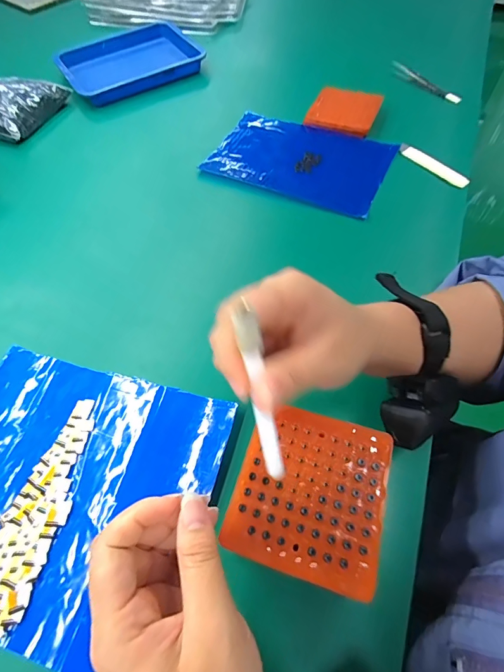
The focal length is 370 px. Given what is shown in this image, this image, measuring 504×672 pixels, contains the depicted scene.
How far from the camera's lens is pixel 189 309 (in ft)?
1.21

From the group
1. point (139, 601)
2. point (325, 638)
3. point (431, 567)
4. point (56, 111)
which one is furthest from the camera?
point (56, 111)

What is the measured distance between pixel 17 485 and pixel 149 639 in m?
0.20

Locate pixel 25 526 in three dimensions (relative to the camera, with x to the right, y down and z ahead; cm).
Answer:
(-16.6, 14.0, 27.3)

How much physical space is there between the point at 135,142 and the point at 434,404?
1.647 feet

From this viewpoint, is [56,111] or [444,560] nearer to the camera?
[444,560]

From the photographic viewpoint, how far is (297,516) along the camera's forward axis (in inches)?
8.22

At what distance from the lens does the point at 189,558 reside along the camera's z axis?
16.6 centimetres

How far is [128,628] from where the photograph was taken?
14.8 centimetres

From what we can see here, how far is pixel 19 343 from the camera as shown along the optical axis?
1.163 feet

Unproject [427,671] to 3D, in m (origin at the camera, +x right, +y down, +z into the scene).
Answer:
(0.099, 0.190, 0.211)

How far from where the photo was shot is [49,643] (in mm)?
240

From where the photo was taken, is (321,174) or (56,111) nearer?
(321,174)

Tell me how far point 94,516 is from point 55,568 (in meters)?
0.04

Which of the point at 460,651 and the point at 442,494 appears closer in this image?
the point at 460,651

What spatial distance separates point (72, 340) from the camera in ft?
1.16

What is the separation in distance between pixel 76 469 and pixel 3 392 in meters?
0.10

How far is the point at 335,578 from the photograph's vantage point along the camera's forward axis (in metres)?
0.19

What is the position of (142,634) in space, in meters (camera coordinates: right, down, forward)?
(-0.044, 0.120, 0.149)

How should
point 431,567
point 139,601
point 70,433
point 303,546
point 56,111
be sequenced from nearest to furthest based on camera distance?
point 139,601 < point 303,546 < point 431,567 < point 70,433 < point 56,111

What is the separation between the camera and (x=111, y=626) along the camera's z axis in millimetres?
147

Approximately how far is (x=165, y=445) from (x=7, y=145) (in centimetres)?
50.1

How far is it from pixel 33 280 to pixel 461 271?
0.43 m
